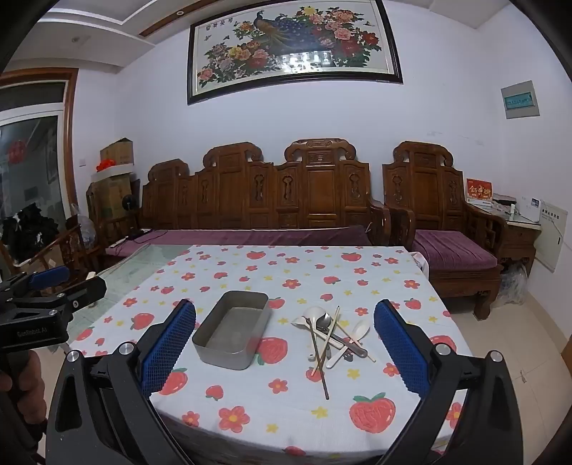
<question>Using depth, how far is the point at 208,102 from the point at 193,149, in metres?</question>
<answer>roughly 0.439 metres</answer>
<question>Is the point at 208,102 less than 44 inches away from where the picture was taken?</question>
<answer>nope</answer>
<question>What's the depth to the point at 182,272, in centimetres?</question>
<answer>roughly 79.0 centimetres</answer>
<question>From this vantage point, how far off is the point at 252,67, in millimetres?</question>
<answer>roughly 1361 millimetres</answer>
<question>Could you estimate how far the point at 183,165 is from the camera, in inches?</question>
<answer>roughly 69.0 inches</answer>
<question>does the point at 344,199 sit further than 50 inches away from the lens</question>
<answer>yep</answer>
